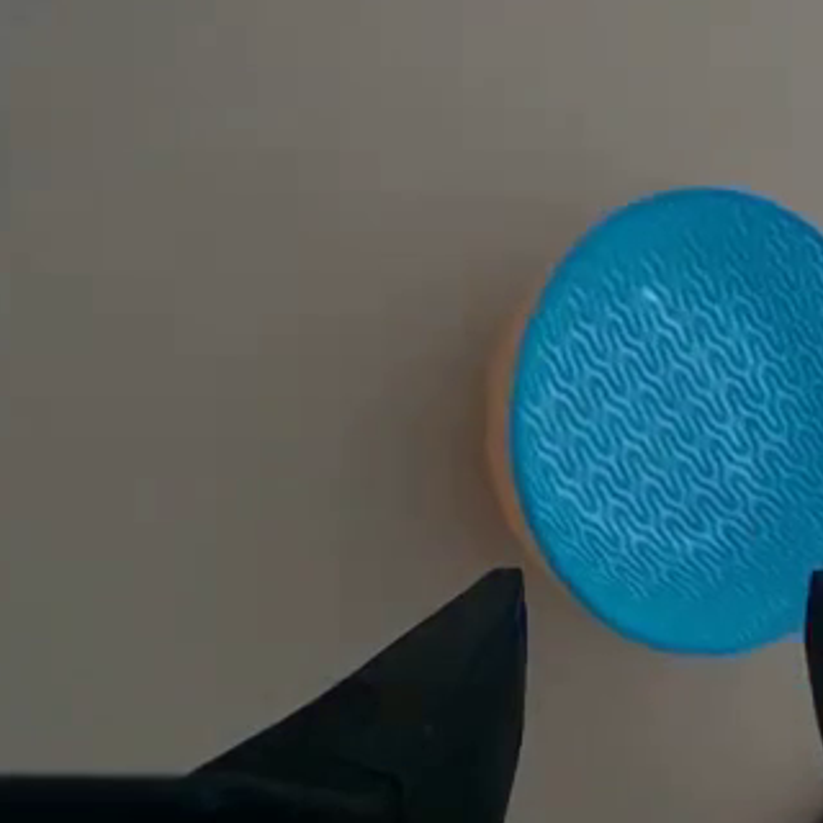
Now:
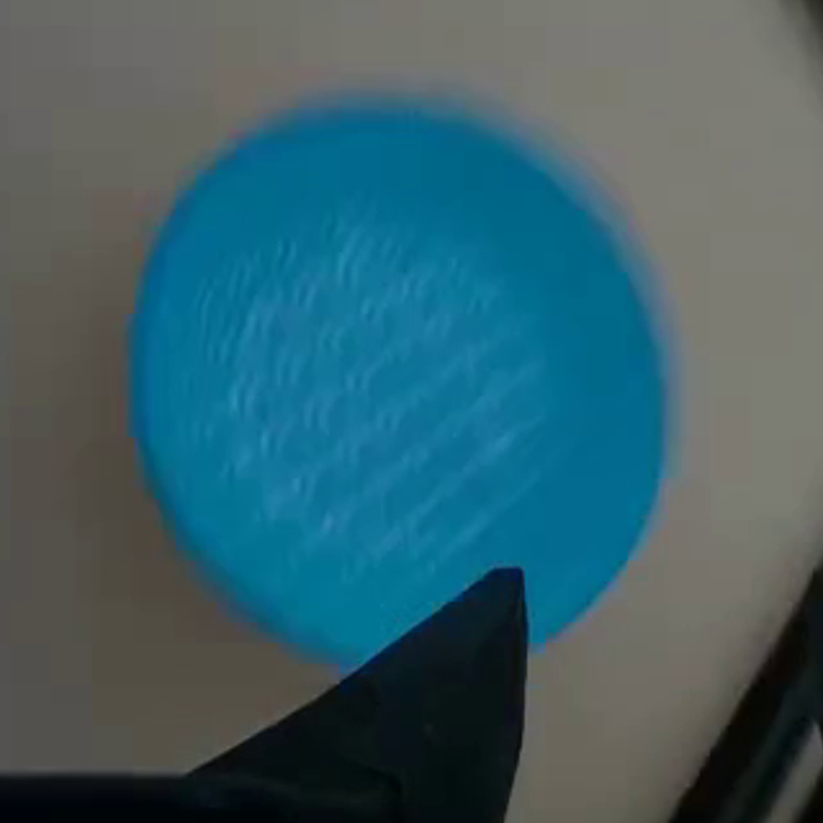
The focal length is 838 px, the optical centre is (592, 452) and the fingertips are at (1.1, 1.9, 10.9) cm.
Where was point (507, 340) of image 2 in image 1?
[763, 379]
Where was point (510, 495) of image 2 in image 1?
[747, 509]
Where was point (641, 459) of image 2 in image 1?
out of view
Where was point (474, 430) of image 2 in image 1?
[717, 450]
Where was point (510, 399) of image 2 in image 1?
[752, 428]
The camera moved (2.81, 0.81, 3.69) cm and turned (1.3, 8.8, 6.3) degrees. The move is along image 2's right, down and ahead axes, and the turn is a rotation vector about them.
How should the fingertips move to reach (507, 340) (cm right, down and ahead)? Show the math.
Match in image 1: (763, 379)
Lens distortion: small
Corrected for the turn = (763, 379) rotated by (-1.3, -8.8, -6.3) degrees = (624, 388)
Shift in x = 624 - 507 = 117 px
Pixels from centre = 624 - 592 = 32 px
Depth = (focal length · move right - pixels from centre · move ahead) / shift = (838 · 2.81 - 32 · 3.69) / 117 = (2354.78 - 118.08) / 117 = 2236.7 / 117 = 19.1 cm
Right of the camera = (x - centre x) · depth / focal length = (507 - 592) · 19.1 / 838 = -1.9 cm
Down from the camera = (y - centre y) · depth / focal length = (340 - 452) · 19.1 / 838 = -2.6 cm
Offset = (right, down, depth) - fingertips = (-1.9, -2.6, 19.1) - (1.1, 1.9, 10.9) = (-3.0, -4.5, 8.2) cm
Between the fingers? no
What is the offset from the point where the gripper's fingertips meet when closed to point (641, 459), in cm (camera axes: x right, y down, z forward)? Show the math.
Match in image 1: out of view, so can't triangulate
Estimated depth ≈ 20.0 cm
Right of the camera = (x - centre x) · depth / focal length = (641 - 592) · 20.0 / 838 = 1.2 cm
Down from the camera = (y - centre y) · depth / focal length = (459 - 452) · 20.0 / 838 = 0.2 cm
Offset = (right, down, depth) - fingertips = (1.2, 0.2, 20.0) - (1.1, 1.9, 10.9) = (0.1, -1.7, 9.1) cm
Between the fingers? no
